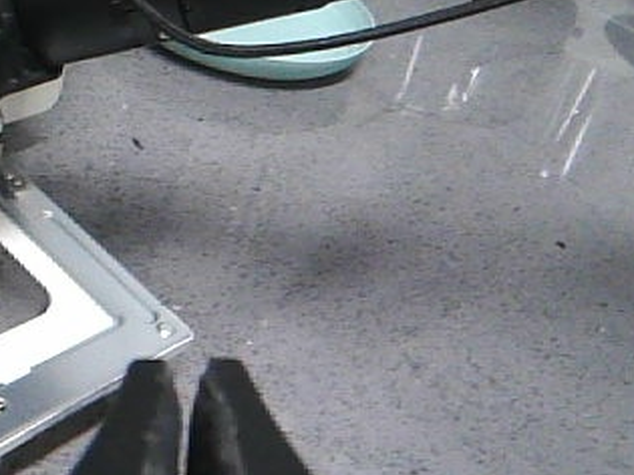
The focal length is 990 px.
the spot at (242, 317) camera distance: 17.7 inches.
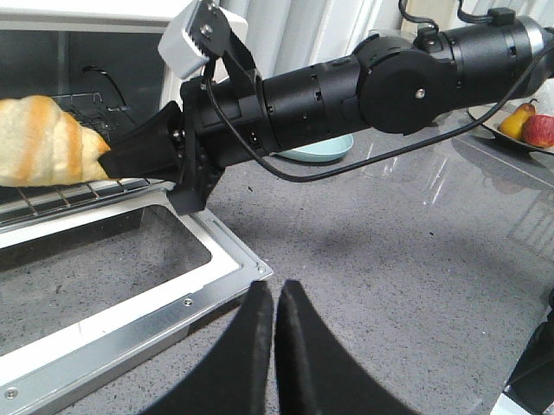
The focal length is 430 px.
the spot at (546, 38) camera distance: 10.6 inches.
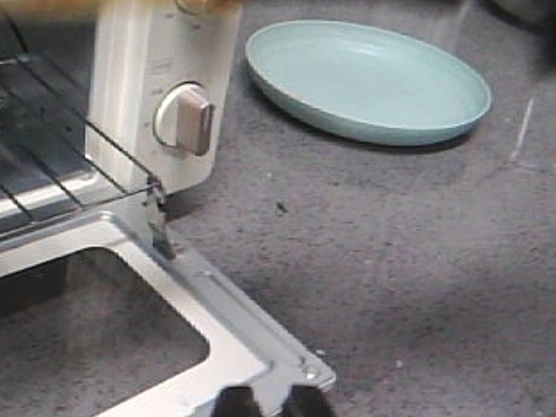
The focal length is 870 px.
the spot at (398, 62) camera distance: 30.0 inches.
